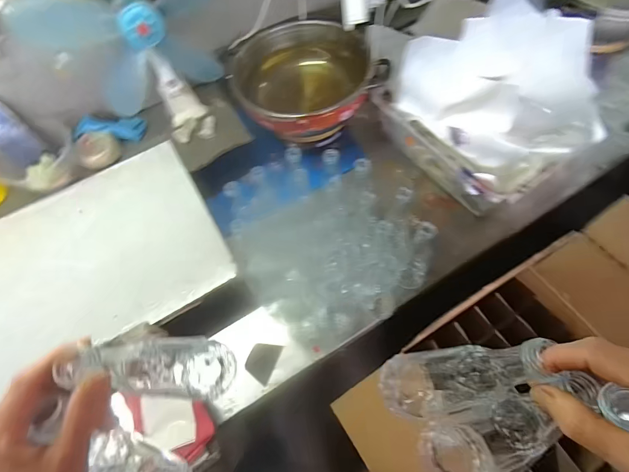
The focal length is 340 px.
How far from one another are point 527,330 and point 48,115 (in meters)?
1.20

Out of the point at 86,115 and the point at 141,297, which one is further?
the point at 86,115

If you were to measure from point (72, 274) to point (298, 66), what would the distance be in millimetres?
697

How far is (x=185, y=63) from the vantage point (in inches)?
31.27

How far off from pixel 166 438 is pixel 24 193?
61.2 cm

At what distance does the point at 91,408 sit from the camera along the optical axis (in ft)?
0.75

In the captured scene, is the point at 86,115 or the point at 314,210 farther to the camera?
the point at 86,115

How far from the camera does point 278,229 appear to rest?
27.73 inches

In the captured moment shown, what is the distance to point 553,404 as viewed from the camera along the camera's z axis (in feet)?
0.70

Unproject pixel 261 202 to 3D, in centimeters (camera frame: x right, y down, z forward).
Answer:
(-10.7, -6.6, 68.8)

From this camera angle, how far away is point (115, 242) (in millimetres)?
681

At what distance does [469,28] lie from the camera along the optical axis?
0.71m

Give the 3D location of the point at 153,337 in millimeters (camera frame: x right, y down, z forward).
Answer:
(-285, 179, 608)

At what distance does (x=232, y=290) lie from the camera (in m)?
0.69

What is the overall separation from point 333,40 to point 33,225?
2.575 ft

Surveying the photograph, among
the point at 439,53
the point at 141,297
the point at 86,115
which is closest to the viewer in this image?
the point at 141,297

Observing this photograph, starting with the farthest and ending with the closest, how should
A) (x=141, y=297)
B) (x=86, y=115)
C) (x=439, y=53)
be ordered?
1. (x=86, y=115)
2. (x=439, y=53)
3. (x=141, y=297)

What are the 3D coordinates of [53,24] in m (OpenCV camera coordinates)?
(-0.513, -0.415, 0.673)

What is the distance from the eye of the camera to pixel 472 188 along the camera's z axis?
729 mm

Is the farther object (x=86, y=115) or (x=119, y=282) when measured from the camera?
(x=86, y=115)

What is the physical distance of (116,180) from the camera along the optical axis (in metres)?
0.76

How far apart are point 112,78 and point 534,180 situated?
3.067ft

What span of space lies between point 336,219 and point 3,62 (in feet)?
2.39
